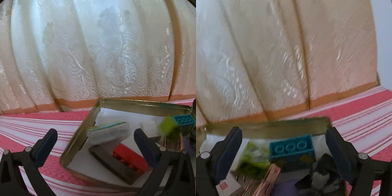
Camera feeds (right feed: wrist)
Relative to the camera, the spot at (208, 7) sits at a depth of 6.7 in.
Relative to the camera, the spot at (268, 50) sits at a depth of 10.2 in.
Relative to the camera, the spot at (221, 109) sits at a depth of 11.2 in.
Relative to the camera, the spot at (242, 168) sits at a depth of 7.0 in.
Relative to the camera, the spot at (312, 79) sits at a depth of 11.8 in.
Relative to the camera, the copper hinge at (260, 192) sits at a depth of 4.6 in.
